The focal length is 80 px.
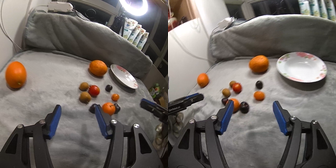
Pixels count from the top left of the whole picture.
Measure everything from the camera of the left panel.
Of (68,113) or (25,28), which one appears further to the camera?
(25,28)

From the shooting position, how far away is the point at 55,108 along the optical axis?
0.337 feet

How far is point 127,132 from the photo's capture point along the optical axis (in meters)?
0.064

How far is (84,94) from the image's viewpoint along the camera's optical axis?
196 millimetres

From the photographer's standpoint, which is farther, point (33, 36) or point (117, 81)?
point (117, 81)

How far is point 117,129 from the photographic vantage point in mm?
63

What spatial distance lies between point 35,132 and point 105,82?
0.291 metres

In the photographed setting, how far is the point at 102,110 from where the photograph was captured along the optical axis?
0.102m

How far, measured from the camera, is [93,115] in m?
0.183

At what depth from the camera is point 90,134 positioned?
0.143 meters

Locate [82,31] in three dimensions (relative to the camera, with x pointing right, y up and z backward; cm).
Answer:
(-0.3, 22.2, -28.4)

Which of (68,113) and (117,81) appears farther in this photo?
(117,81)

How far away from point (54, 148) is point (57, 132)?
0.035 meters

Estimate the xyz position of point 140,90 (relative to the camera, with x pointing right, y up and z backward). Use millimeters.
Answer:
(350, -36, -400)

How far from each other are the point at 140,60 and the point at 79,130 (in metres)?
0.543

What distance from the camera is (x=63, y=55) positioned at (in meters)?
0.350

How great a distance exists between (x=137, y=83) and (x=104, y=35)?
379mm
